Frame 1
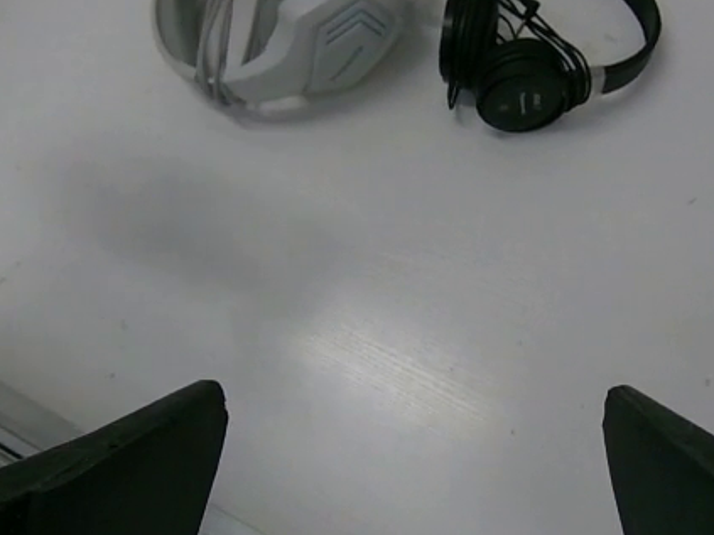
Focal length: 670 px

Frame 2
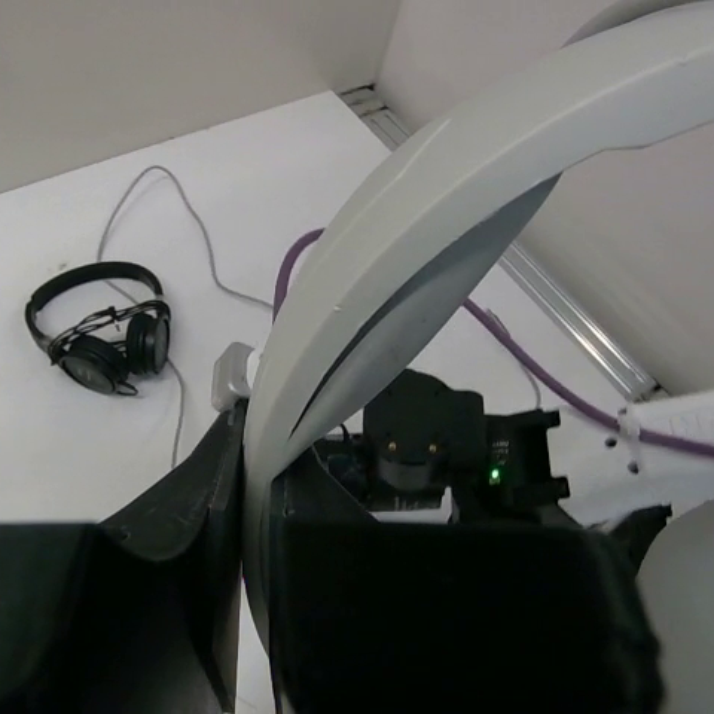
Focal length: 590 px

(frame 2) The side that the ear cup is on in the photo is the left.
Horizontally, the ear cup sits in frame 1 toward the right.
